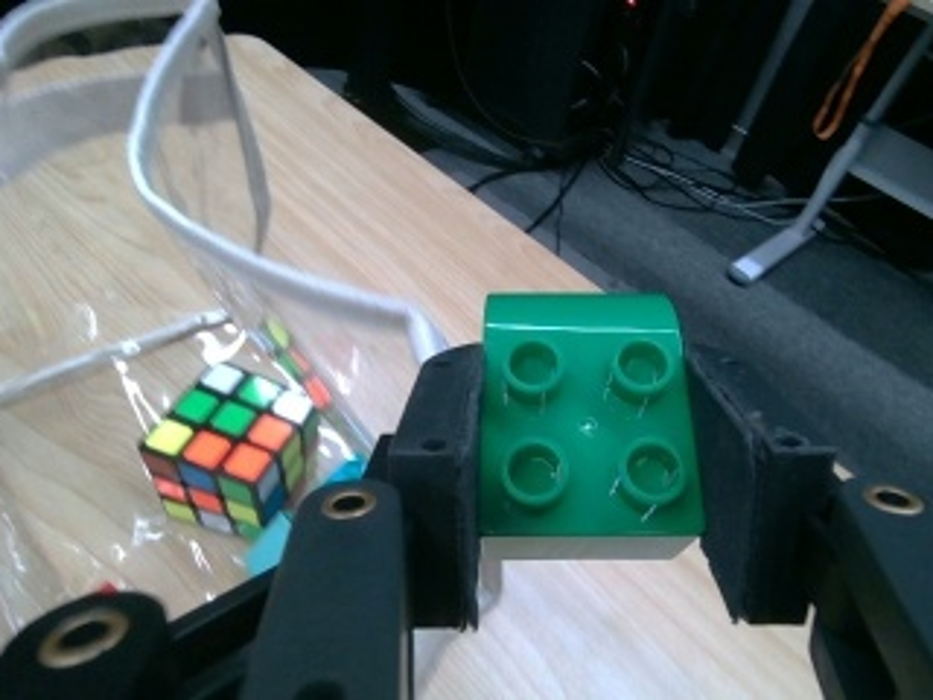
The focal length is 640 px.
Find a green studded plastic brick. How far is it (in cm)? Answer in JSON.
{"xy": [590, 473], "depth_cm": 9.0}
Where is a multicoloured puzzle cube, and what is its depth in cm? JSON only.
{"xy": [228, 450], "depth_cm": 27.8}
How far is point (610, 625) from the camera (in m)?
0.33
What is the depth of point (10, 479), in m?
0.30
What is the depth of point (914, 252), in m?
1.98
